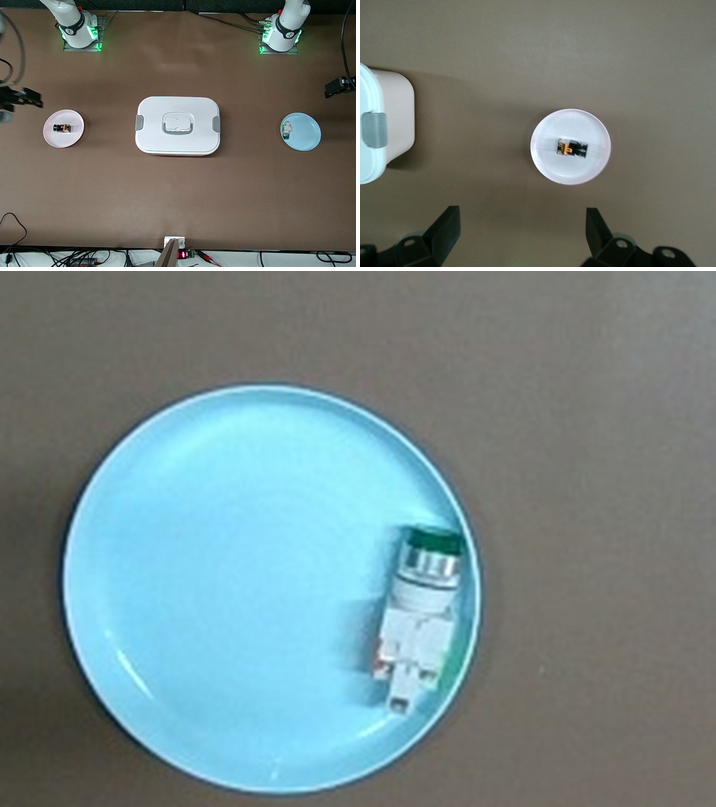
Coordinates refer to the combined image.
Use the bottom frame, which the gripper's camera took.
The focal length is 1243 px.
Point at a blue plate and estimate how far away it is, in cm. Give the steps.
Location: (244, 582)
Endpoints: (62, 591), (484, 591)
Size in pixels = 484 - 62 = 422 px
Real size ~ 18.9 cm
Depth = focal length * real size / size in pixels = 1243 * 18.9 / 422 = 55.7 cm
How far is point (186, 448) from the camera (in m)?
0.547
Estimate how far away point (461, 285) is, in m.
0.532
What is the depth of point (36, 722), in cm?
58.3
